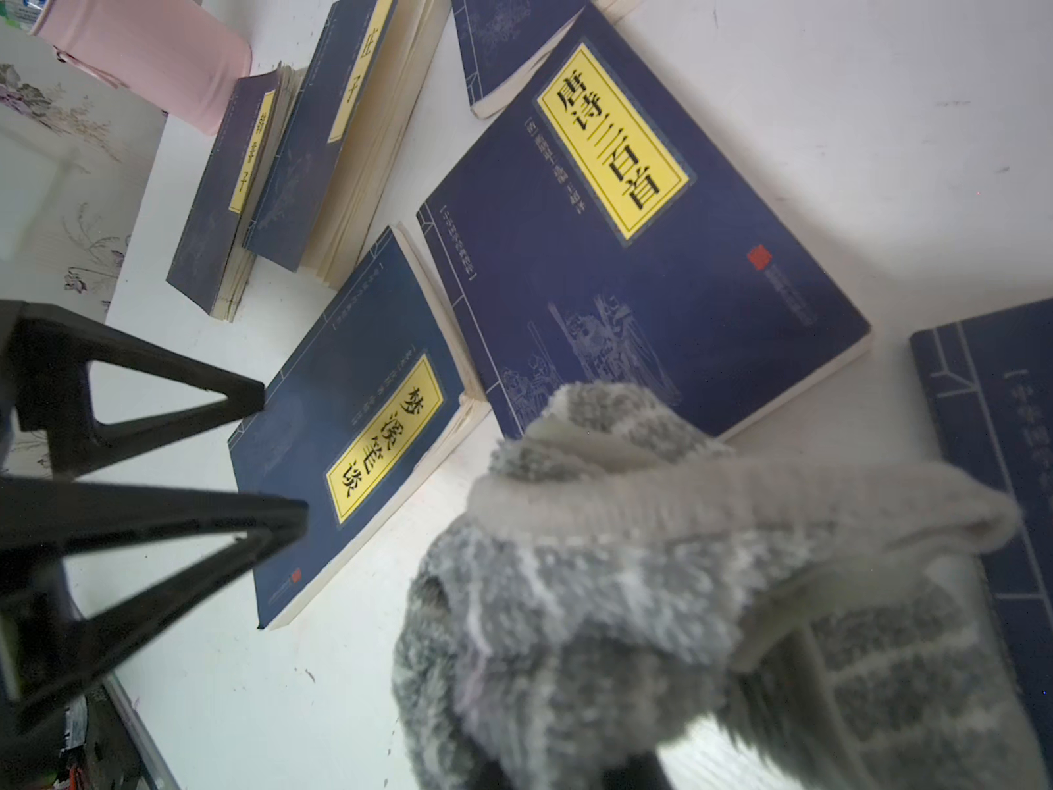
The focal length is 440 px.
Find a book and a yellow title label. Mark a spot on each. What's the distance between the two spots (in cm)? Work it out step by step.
Book: pixel (622, 267), depth ≈ 18.0 cm
Yellow title label: pixel (402, 418), depth ≈ 22.6 cm
Gap across the image ≈ 12.1 cm
Depth gap = 22.6 − 18.0 = 4.6 cm
Total distance = √(gap across the image² + depth gap²) = √(12.1² + 4.6²) = 12.9 cm
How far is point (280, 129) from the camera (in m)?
0.34
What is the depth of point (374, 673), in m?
0.22
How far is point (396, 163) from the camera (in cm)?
27.1
